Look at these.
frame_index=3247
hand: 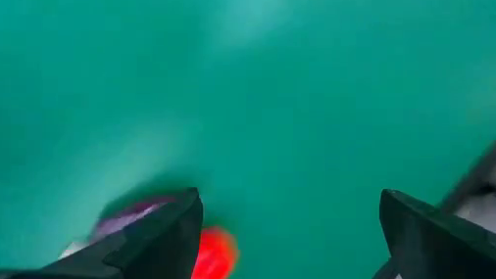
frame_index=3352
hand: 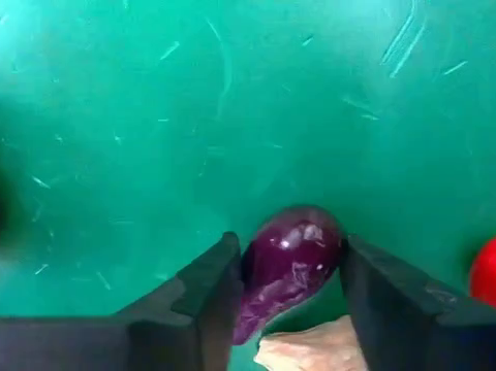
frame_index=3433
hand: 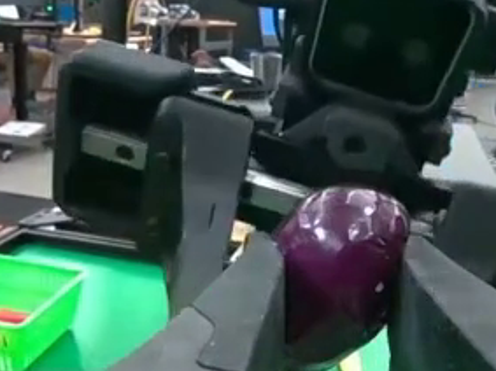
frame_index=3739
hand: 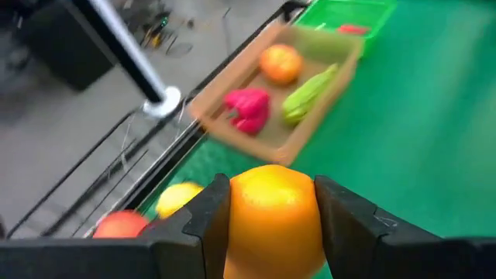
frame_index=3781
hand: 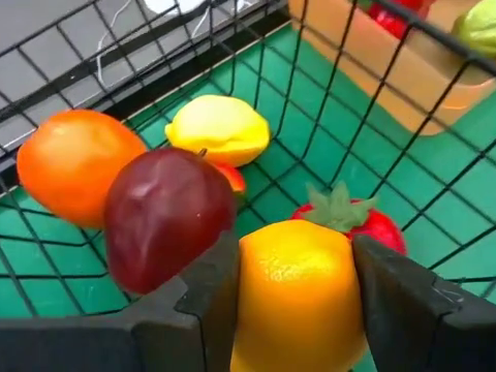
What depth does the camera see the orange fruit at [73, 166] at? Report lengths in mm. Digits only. 187
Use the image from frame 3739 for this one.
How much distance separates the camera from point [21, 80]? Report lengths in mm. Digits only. 2674
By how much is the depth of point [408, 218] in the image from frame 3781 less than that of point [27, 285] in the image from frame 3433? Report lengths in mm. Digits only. 357
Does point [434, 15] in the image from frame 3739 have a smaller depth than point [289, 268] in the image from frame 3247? No
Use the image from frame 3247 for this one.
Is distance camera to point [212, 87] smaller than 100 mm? No
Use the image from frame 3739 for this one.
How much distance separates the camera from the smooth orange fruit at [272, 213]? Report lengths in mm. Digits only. 89
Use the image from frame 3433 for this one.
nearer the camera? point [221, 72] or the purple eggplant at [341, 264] purple eggplant at [341, 264]
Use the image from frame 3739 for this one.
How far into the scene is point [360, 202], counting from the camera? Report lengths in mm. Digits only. 78
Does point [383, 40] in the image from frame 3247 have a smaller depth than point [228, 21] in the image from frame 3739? Yes
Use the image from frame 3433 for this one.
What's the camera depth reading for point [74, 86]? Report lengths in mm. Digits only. 174
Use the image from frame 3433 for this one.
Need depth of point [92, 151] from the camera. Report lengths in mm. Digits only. 184
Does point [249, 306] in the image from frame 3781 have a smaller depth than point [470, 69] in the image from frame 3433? Yes
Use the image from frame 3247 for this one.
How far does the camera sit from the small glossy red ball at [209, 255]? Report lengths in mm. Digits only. 182
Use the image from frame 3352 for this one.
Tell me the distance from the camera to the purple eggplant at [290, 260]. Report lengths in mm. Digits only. 95
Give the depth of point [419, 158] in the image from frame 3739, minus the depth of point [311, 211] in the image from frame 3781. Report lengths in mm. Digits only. 161
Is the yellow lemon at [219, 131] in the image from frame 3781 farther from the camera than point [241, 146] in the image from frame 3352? Yes
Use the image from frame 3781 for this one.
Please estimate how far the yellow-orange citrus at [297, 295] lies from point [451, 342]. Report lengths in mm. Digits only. 38
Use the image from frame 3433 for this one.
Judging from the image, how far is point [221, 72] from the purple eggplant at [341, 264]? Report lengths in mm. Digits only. 1140
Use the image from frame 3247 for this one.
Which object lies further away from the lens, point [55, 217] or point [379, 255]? point [379, 255]
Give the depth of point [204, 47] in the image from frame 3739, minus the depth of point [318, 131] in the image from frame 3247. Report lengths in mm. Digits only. 2027
